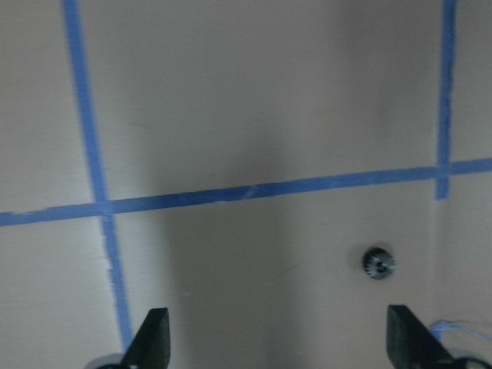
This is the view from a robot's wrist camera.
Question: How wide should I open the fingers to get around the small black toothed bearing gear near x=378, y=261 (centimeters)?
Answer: 2.6 cm

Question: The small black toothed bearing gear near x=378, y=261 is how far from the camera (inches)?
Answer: 10.4 in

